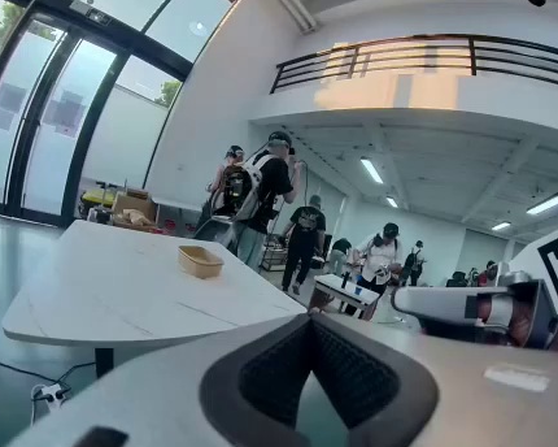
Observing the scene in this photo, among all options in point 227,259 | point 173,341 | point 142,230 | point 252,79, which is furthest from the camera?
point 252,79

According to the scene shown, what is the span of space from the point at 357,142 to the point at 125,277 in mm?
3551

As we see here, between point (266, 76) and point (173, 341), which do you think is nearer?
point (173, 341)

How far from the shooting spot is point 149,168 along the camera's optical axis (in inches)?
97.63

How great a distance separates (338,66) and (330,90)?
2.373 ft

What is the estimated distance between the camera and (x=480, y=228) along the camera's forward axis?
364.4 centimetres

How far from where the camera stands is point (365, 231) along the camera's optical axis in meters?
5.357

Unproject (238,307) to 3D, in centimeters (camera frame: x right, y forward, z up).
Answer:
(-11.1, 49.7, -22.0)

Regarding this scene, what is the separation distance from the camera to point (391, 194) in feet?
15.561

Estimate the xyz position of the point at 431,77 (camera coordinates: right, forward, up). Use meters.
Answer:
(1.452, 1.308, 1.455)

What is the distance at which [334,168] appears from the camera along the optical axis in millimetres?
4974

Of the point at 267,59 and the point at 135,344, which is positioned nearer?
the point at 135,344

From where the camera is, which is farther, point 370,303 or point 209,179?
point 209,179

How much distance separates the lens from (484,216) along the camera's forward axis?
133.94 inches

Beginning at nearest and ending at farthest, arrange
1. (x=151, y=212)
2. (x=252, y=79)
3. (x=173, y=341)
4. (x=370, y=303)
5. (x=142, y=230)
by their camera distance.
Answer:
1. (x=173, y=341)
2. (x=370, y=303)
3. (x=142, y=230)
4. (x=151, y=212)
5. (x=252, y=79)

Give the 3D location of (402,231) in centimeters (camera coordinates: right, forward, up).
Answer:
(347.1, 487.3, -24.9)

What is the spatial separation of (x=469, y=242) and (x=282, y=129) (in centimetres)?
557.8

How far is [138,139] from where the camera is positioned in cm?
231.3

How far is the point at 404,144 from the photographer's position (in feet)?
8.516

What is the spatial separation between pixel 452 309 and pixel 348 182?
579.3 cm

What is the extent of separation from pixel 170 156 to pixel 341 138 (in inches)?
108.86

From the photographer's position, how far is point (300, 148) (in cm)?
406.9

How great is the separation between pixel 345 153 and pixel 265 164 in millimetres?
3084
